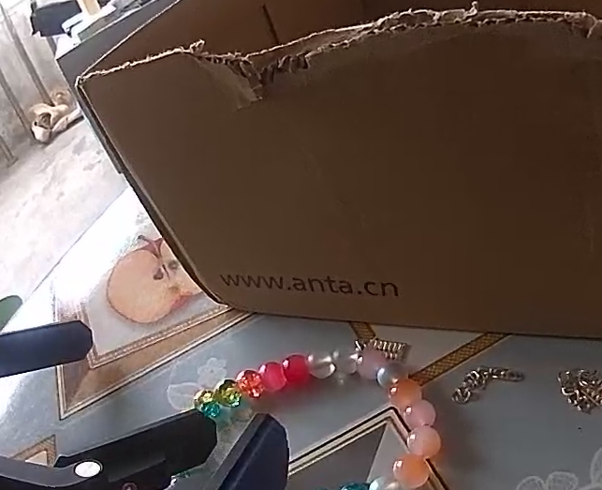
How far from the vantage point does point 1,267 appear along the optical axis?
1568 mm

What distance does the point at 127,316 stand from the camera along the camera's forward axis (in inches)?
10.76

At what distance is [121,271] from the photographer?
302mm

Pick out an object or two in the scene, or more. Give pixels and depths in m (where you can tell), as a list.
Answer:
- multicoloured bead bracelet [420, 434]
- open cardboard box [597, 198]: 0.122 m

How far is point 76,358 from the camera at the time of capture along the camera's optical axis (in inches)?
9.70

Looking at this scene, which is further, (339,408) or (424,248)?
(339,408)

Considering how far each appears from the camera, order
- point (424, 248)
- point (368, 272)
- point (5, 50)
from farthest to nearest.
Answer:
point (5, 50) → point (368, 272) → point (424, 248)

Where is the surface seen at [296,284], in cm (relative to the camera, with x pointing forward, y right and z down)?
(21.2, -0.2, 1.4)

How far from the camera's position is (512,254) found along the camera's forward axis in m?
0.150

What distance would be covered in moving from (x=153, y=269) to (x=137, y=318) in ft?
0.105

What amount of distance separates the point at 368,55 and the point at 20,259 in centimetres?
164.4

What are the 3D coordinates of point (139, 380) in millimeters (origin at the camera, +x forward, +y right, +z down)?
(239, -72, 56)

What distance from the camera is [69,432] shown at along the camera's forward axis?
232mm

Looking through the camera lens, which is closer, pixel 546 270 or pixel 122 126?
pixel 546 270

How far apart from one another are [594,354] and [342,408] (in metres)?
0.085

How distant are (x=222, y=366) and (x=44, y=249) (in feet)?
4.799

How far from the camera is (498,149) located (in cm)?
12.7

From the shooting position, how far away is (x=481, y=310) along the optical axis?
176mm
